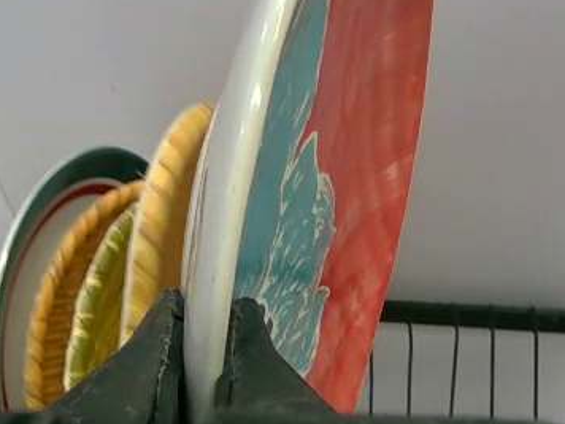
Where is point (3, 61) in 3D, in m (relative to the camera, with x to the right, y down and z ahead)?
(-0.160, -0.087, 0.350)

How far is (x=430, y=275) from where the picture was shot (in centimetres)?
37.4

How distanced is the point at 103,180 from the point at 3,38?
4.56 inches

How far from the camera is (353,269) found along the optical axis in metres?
0.24

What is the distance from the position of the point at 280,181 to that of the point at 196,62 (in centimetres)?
19.7

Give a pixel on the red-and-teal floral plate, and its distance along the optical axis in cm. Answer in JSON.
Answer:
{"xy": [375, 92], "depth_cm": 21.1}

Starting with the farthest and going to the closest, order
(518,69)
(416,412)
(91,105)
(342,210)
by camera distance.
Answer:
(416,412) → (91,105) → (518,69) → (342,210)

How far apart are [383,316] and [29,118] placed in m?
0.25

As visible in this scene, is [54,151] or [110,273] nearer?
[110,273]

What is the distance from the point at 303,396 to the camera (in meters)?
0.09

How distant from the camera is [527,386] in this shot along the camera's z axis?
40.6 cm

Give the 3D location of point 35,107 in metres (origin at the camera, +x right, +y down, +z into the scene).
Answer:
(-0.147, -0.062, 0.364)

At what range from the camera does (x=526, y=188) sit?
328mm

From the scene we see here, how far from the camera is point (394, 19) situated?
0.662ft

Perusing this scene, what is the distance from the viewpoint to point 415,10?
0.708 feet

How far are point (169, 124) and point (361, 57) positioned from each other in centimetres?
19.0

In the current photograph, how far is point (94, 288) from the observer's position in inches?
9.36

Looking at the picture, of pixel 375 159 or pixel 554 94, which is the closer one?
pixel 375 159
